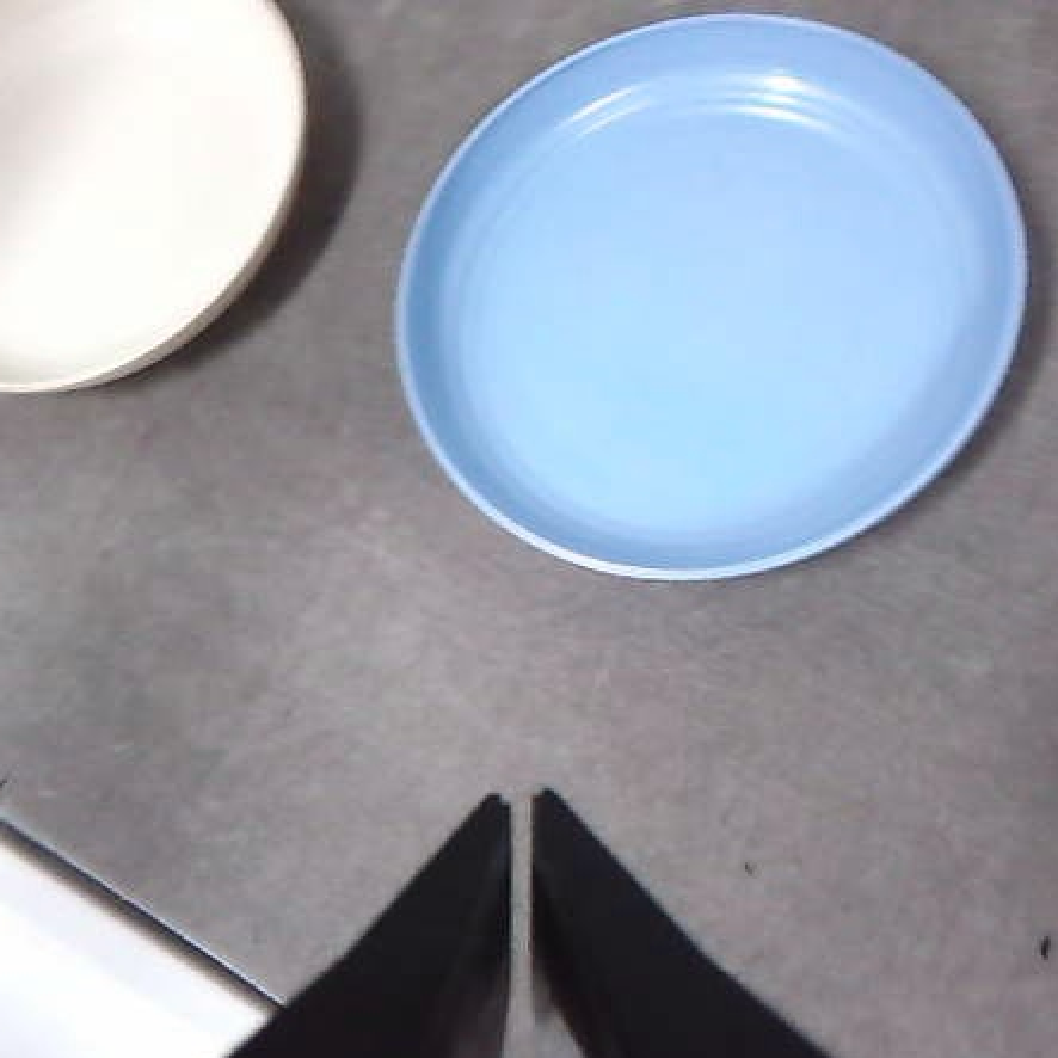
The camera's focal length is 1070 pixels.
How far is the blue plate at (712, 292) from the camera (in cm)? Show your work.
Physical span ~ 20.1 cm
Edges: (397, 297), (1025, 297)
Apparent span = 1025 - 397 = 628 px
Depth = focal length * physical span / apparent span = 1070 * 20.1 / 628 = 34.2 cm
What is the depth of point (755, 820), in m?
0.33
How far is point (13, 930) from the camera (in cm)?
37.4
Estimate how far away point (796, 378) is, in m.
0.35
